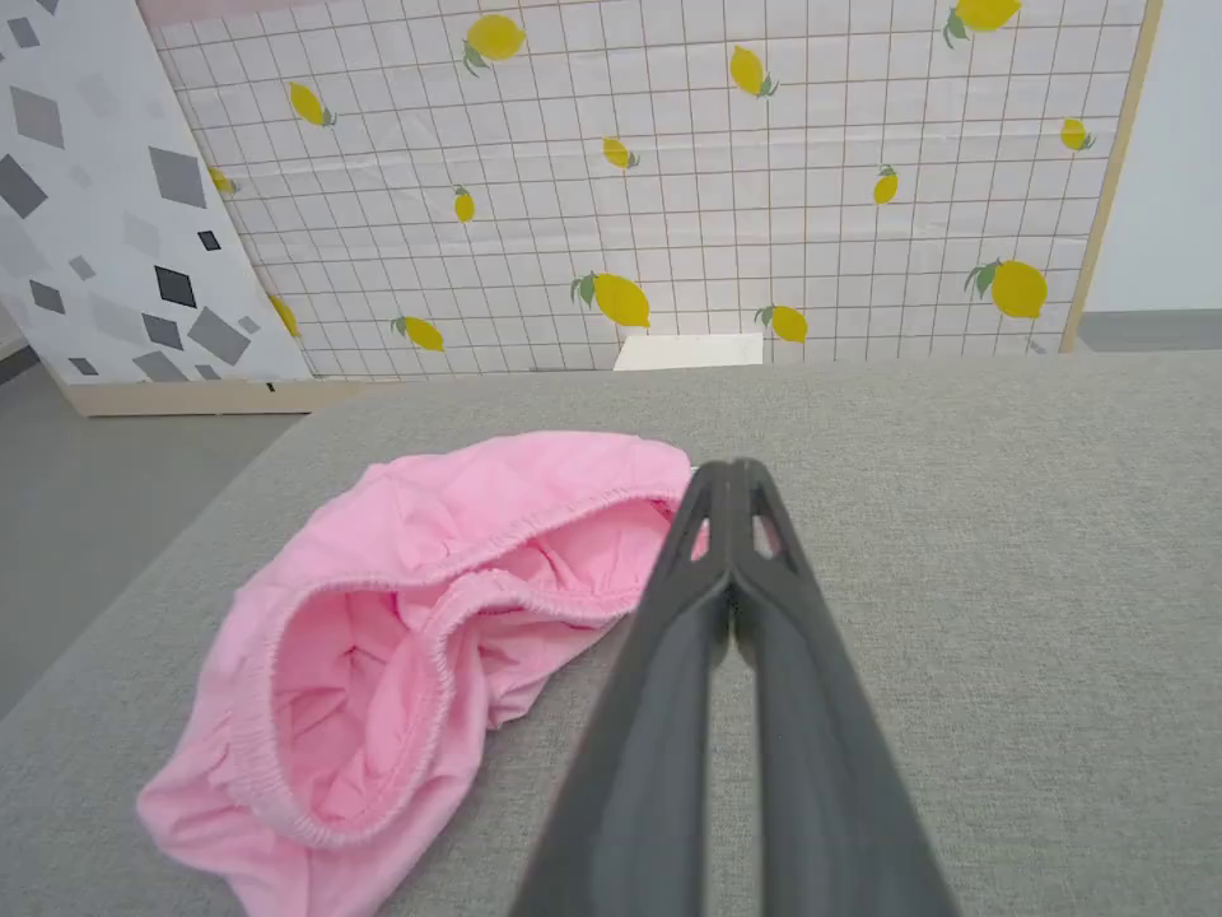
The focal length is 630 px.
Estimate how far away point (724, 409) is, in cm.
41.4
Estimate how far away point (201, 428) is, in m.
1.134
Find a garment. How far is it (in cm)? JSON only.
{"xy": [465, 568], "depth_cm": 22.3}
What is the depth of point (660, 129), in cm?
81.2
